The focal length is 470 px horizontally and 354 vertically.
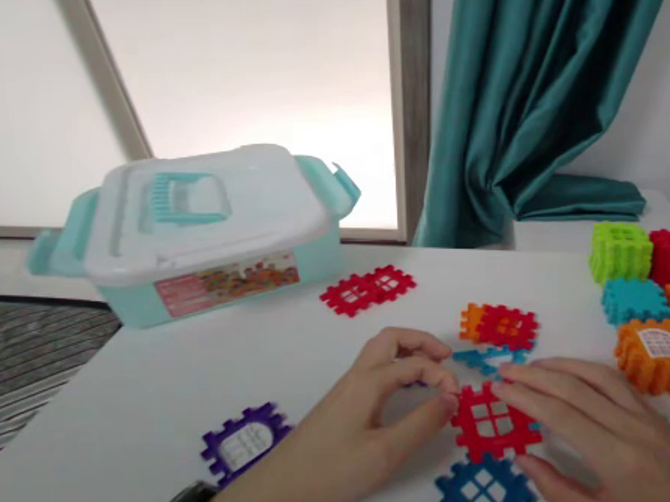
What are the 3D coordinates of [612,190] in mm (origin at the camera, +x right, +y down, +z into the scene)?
(663, -169, 1029)

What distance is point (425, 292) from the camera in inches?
20.68

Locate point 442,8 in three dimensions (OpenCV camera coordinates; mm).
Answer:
(193, -633, 800)

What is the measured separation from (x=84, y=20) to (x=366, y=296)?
1134 millimetres

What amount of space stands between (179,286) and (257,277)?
65mm

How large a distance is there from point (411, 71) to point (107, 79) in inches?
31.05

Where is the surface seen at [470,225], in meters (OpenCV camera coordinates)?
(0.344, -0.074, 1.221)

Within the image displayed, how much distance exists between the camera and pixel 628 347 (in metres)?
0.386

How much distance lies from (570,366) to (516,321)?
157mm

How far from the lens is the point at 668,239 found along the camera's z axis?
45.0 centimetres

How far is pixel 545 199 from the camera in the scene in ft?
3.355

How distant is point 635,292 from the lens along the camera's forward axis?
42.6 centimetres

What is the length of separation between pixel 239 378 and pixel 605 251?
1.185 ft

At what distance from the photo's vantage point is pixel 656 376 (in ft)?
1.225

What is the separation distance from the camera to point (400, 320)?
19.75 inches

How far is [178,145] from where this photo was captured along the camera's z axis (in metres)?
1.659

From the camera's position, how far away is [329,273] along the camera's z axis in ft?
1.816
